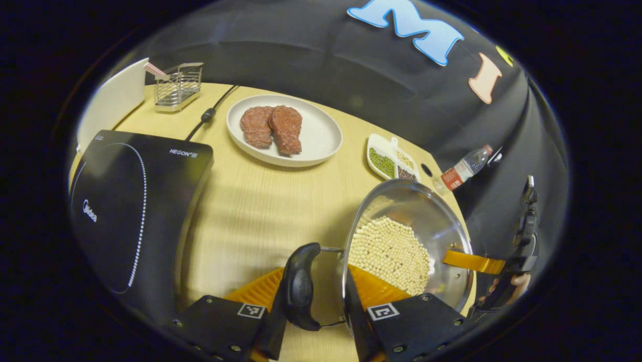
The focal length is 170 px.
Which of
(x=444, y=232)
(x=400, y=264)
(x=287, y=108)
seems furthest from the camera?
(x=287, y=108)

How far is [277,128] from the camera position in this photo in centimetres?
24.7

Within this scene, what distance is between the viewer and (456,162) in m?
0.682

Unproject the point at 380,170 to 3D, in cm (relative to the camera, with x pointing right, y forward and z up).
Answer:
(11.7, 31.8, 2.5)

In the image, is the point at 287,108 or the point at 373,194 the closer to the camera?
the point at 373,194

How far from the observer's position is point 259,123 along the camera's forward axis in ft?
0.843

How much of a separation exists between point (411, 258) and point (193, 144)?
1.139 ft

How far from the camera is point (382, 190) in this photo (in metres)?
0.188

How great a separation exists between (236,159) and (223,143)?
0.047 meters

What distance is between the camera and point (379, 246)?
0.203m

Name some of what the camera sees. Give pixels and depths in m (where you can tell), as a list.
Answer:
- pot (408,240): 0.230 m
- white plate (319,134): 0.329 m
- induction cooktop (135,208)
- desk (256,203): 0.191 m

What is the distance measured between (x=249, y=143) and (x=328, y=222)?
16.5 centimetres

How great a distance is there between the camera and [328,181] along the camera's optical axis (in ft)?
0.851

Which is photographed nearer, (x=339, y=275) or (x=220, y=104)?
(x=339, y=275)

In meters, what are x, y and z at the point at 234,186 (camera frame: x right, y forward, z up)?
(-0.109, 0.193, -0.007)

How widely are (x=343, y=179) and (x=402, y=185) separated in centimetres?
9.9

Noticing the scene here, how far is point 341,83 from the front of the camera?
41.1 centimetres

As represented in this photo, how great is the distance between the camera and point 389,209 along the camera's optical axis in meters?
0.227
